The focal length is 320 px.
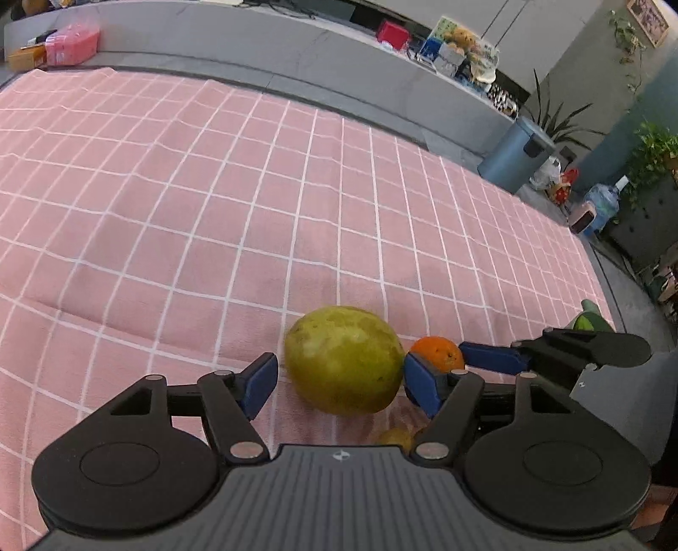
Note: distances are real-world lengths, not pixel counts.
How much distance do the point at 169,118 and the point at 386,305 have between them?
29.7cm

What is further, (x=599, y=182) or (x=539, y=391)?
(x=599, y=182)

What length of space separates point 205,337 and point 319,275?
0.320 feet

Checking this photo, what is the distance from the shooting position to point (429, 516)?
1.72 inches

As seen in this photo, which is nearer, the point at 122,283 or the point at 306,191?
the point at 122,283

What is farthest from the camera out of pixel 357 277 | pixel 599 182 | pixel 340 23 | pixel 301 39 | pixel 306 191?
pixel 599 182

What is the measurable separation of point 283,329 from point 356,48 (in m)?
1.456

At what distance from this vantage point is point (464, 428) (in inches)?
2.62

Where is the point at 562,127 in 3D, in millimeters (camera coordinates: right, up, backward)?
(1327, 923, -1350)

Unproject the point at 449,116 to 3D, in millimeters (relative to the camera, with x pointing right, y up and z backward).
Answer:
(581, 871, -1418)

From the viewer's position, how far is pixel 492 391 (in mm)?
86

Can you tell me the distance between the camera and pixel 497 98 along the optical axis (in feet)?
4.555

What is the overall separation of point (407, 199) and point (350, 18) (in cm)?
189.5

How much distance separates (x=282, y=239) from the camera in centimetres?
24.4

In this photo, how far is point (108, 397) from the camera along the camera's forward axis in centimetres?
13.7

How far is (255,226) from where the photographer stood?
0.241 m

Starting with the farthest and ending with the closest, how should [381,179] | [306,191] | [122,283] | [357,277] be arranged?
1. [381,179]
2. [306,191]
3. [357,277]
4. [122,283]

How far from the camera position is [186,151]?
256 mm

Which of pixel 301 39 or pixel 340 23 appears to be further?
pixel 340 23

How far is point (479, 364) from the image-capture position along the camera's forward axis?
200 mm

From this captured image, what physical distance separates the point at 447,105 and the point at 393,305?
153.7 centimetres

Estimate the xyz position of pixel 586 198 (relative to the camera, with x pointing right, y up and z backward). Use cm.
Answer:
(183.1, 62.1, -173.7)

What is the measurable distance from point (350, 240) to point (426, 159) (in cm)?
22.5
